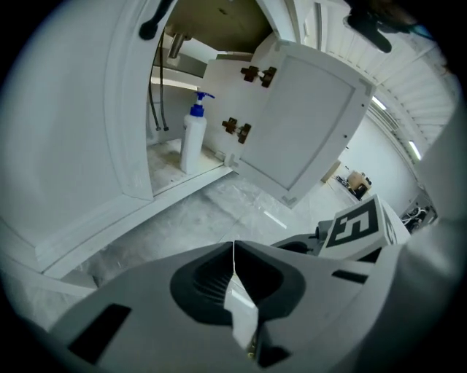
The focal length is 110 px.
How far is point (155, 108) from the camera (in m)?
0.409
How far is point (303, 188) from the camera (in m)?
0.291
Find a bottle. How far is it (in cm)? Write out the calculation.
Pixel: (192, 138)
Endpoints: (184, 130), (204, 135)
Size in the image = √((204 − 184)² + (135 − 130)²) = 21 px
Actual size ≈ 4.3 cm
Depth = focal length × actual size ÷ size in the image = 110 × 4.3 ÷ 21 = 22.5 cm
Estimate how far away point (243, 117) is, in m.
0.297
